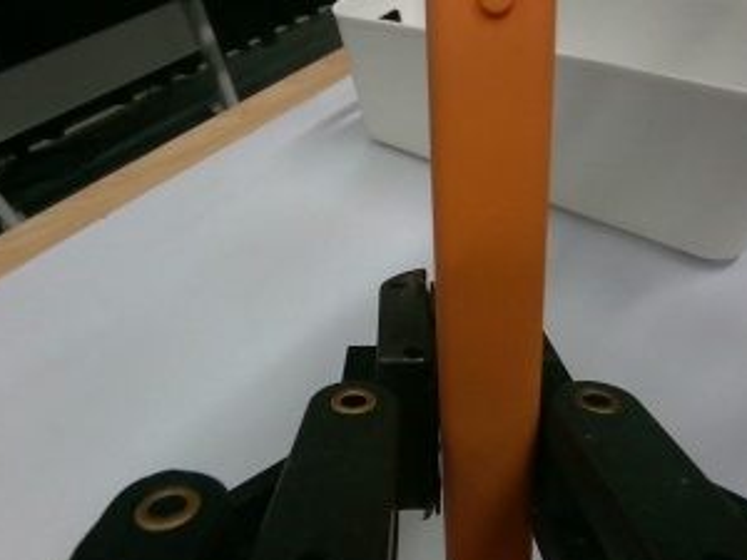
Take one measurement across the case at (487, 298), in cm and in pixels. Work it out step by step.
True size ≈ 1.4 cm
Endpoints: (436, 298), (544, 298)
Apparent size = 544 - 436 = 108 px
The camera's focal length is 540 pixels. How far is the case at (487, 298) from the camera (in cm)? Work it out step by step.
Distance from the camera = focal length × true size / apparent size = 540 × 1.4 / 108 = 7.0 cm
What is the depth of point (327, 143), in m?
0.41
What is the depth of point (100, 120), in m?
1.96
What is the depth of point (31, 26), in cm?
152.2
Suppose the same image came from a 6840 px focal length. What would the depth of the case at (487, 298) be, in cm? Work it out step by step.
Distance from the camera = focal length × true size / apparent size = 6840 × 1.4 / 108 = 88.7 cm
